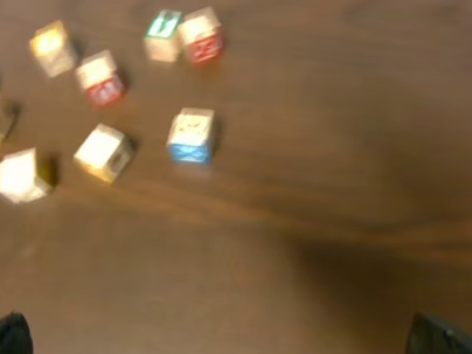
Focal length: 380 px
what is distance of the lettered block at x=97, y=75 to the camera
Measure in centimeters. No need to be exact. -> around 36cm
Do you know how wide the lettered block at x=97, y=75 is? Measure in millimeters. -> around 37mm
